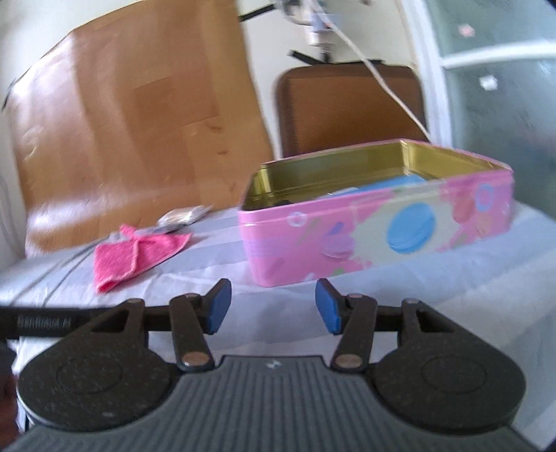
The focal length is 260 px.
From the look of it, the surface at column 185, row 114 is 49 centimetres from the camera.
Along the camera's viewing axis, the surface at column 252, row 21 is 42 centimetres out.
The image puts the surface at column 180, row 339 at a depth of 7 centimetres.
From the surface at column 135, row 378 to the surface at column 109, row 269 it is 30 centimetres.
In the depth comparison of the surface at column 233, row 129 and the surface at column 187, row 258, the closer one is the surface at column 187, row 258.
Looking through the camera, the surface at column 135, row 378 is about 5 centimetres away.
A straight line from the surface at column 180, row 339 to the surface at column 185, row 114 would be 53 centimetres long.
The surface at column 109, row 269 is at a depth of 28 centimetres.
